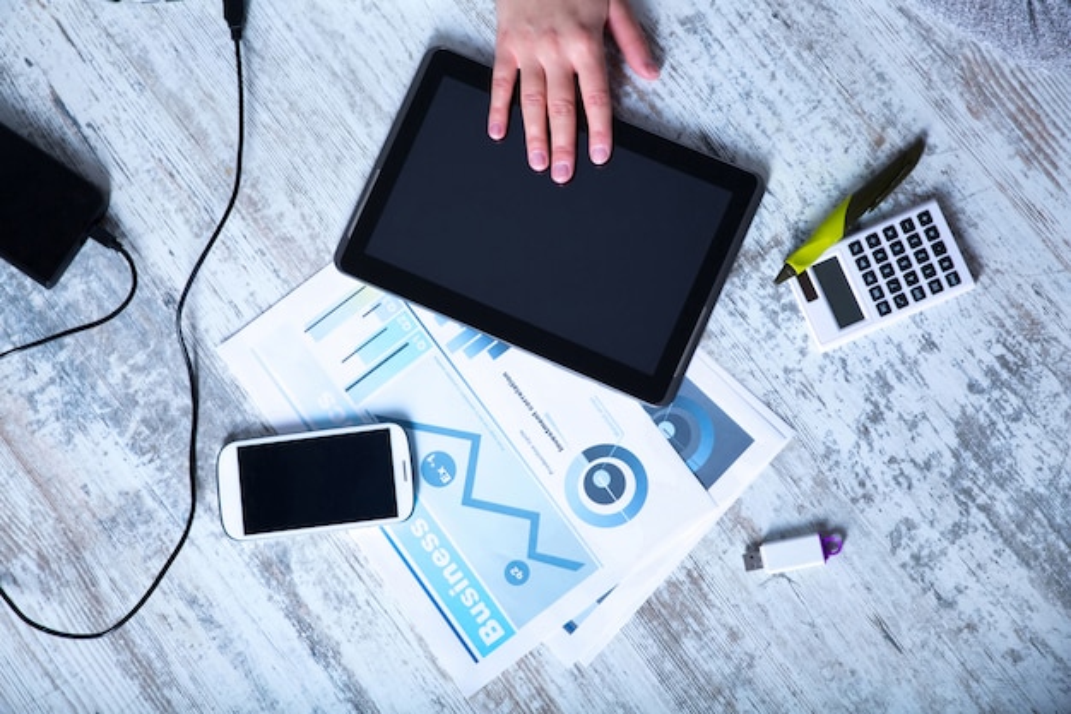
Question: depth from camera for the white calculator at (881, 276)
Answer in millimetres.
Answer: 813 millimetres

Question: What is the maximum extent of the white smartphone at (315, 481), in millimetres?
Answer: 136 millimetres

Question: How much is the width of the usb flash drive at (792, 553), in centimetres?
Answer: 2.1 centimetres

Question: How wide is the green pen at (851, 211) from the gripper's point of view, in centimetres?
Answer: 1.6 centimetres

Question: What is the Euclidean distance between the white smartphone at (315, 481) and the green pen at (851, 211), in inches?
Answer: 16.3 inches

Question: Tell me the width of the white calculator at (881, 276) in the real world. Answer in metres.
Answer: 0.065 metres

